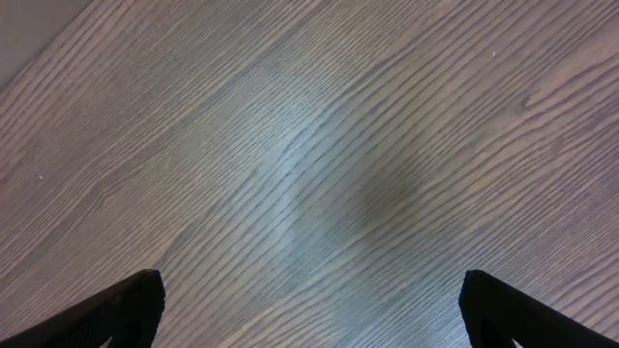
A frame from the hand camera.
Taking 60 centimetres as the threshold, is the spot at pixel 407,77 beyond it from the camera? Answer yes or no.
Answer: No.
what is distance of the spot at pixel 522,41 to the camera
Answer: 29.8 centimetres.
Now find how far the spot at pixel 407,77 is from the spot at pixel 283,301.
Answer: 26.0 centimetres.
